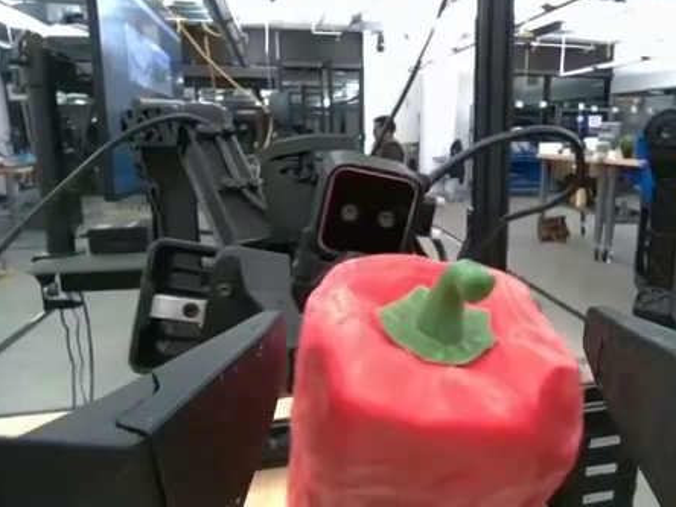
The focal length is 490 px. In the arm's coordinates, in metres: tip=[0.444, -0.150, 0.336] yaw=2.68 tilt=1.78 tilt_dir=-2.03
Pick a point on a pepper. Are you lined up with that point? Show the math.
Pepper: pixel (433, 382)
Going straight down, the gripper lands at: (433, 323)
Error right in the picture ≈ 0.000 m
Error up in the picture ≈ -0.017 m
Picture right, in the arm's axes = (cos(yaw), sin(yaw)) = (cos(2.68), sin(2.68)) = (-0.895, 0.445)
Picture up, in the arm's axes = (-sin(yaw), cos(yaw)) = (-0.445, -0.895)
Move = error right * picture right + error up * picture up = 0.000 * (-0.895, 0.445) + (-0.017) * (-0.445, -0.895) = (0.008, 0.015) m
Goal = tip + move = (0.444, -0.150) + (0.008, 0.015) = (0.452, -0.135) m
Distance to move = sqrt(0.008^2 + 0.015^2) = 0.017 m
Lined up (within 0.02 m)? 0.017 < 0.02, so yes
